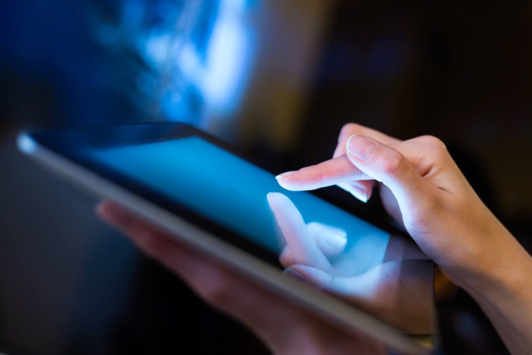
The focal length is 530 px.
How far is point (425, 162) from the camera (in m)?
0.36
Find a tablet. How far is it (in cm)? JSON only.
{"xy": [254, 225], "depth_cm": 25.5}
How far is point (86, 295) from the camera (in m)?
0.36
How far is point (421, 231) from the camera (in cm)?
33.3
